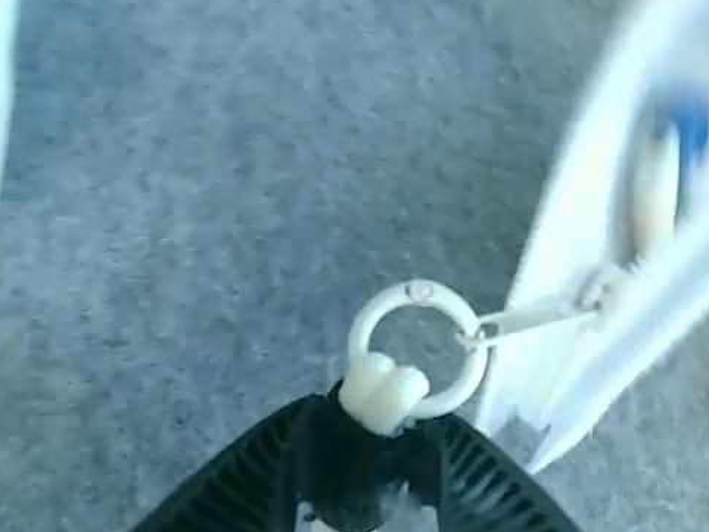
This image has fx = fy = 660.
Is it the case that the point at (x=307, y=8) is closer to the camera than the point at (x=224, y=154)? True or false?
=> False
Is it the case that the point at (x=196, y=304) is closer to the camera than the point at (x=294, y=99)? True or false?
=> True
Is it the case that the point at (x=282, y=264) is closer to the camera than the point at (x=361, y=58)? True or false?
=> True
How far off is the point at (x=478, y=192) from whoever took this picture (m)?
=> About 0.274 meters
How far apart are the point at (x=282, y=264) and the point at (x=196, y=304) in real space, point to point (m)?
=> About 0.032 meters
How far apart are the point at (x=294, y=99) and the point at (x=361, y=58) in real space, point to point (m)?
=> About 0.040 meters
